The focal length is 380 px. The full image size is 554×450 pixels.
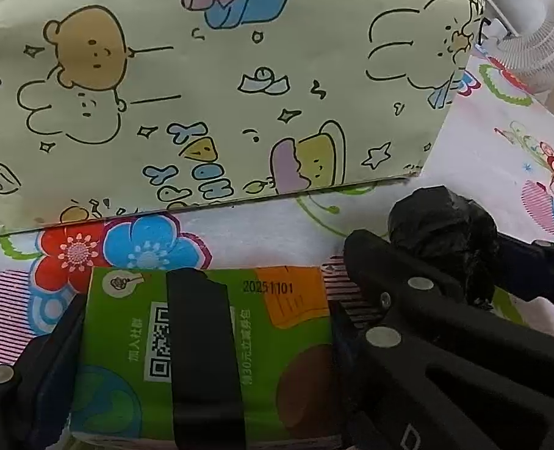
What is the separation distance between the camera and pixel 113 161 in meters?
0.11

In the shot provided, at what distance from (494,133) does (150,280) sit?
238 millimetres

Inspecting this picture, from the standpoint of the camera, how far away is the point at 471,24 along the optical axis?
4.26 inches

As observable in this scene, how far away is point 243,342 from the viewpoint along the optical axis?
9.9cm

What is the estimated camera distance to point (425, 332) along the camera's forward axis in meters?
0.08

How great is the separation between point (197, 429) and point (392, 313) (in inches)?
2.16

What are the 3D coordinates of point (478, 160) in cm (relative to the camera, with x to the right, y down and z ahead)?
(12.3, -3.6, 20.2)

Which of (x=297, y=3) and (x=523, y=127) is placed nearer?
(x=297, y=3)

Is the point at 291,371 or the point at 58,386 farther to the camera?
the point at 291,371

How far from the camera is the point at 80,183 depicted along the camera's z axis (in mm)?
113

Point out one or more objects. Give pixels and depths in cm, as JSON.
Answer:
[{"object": "open cartoon-print fabric box", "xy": [171, 82], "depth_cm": 9.4}, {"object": "green plastic-wrapped tissue pack", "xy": [201, 363], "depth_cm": 9.2}]

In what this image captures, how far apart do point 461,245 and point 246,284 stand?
0.07m

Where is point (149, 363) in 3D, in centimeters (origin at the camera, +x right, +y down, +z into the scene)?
(-3.2, 3.7, 8.9)

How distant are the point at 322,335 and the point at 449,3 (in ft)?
0.37

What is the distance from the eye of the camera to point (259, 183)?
0.465ft

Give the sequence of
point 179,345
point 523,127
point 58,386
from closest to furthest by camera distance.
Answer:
point 58,386, point 179,345, point 523,127

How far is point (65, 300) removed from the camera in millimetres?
117

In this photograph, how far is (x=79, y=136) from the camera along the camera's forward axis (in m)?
0.10
